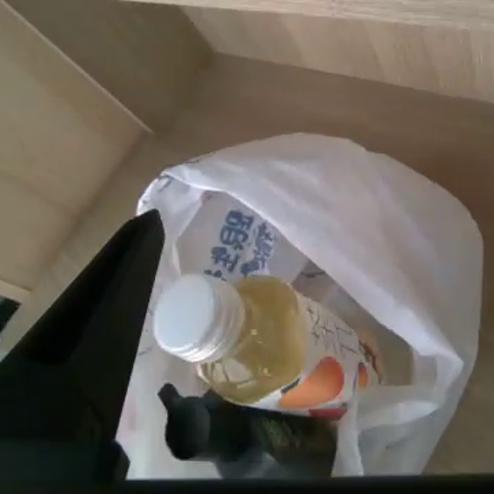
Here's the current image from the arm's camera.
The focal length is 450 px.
Operator: Give me the width of the bottle near (280, 357), please. Measure in cm. No need to be exact. Digits only.
Robot: 6
Operator: How far off is the bag near (365, 218) from the bottle near (280, 357)? Measure in cm. No need to be exact. Digits only.
Robot: 10
Operator: Camera distance of the bottle near (280, 357)? Measure in cm. No need to be exact. Digits only.
Robot: 21
